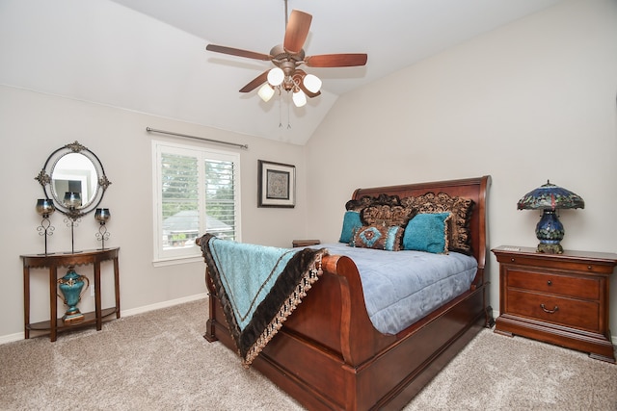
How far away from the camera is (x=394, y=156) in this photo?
390 cm

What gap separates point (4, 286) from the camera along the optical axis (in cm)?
262

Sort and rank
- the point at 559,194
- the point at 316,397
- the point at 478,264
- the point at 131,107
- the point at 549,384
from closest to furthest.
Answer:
the point at 316,397 → the point at 549,384 → the point at 559,194 → the point at 478,264 → the point at 131,107

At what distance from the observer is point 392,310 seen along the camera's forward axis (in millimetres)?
1630

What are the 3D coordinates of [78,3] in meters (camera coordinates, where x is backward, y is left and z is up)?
(-2.42, 2.00, 1.76)

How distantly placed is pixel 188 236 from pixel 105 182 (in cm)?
114

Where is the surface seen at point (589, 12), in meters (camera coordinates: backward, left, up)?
(-2.48, -2.50, 1.72)

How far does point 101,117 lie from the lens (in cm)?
315

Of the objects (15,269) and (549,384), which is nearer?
(549,384)

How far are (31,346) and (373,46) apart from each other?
4.55 m

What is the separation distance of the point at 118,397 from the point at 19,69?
9.92 ft

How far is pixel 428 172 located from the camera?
3.55 metres

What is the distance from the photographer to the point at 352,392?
1.35m

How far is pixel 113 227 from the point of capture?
10.5 ft

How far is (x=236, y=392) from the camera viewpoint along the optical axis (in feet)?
5.91

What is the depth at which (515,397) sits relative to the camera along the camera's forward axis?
67.7 inches

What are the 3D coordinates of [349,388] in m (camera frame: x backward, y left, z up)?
(-1.36, -0.20, -0.90)

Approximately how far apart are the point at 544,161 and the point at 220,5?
11.1ft

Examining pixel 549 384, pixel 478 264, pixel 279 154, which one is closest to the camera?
pixel 549 384

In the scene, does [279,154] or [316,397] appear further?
[279,154]

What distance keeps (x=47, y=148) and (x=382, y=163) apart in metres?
3.92

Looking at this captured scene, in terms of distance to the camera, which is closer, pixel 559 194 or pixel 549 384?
pixel 549 384

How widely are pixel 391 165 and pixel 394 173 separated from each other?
5.4 inches
